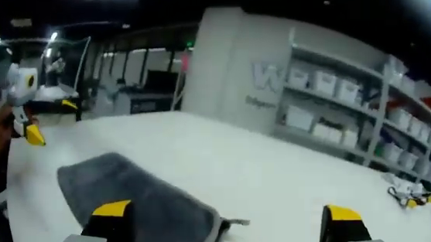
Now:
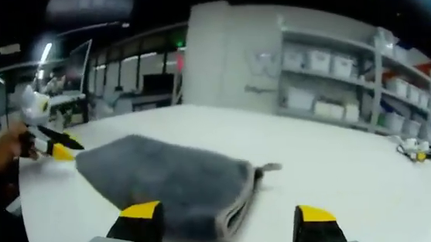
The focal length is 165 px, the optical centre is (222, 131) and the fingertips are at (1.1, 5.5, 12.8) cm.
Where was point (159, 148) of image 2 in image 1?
[135, 178]
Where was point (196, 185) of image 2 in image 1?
[156, 231]
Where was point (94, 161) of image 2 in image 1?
[73, 180]
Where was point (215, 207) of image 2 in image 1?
out of view
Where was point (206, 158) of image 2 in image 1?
[175, 200]
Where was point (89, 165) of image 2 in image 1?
[67, 184]
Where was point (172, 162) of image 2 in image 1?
[143, 198]
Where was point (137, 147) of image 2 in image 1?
[114, 171]
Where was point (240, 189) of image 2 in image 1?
out of view
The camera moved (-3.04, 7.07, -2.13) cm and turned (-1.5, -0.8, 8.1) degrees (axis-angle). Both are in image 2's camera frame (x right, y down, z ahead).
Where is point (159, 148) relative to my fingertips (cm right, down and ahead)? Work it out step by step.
Same point in image 1: (135, 178)
Lens distortion: too large to triangulate
Depth ≈ 30.3 cm
Right of the camera ≈ -12.3 cm
Down from the camera ≈ 3.4 cm
From the fingertips = (right, down, depth) - fingertips = (-12.3, 3.4, 30.3) - (1.1, 5.5, 12.8) = (-13.4, -2.1, 17.5) cm
Between the fingers? no
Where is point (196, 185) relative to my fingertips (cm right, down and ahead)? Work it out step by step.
Same point in image 1: (156, 231)
Lens distortion: too large to triangulate
Depth ≈ 19.9 cm
Right of the camera ≈ -3.4 cm
Down from the camera ≈ 6.8 cm
From the fingertips = (right, down, depth) - fingertips = (-3.4, 6.8, 19.9) - (1.1, 5.5, 12.8) = (-4.5, 1.3, 7.1) cm
Between the fingers? no
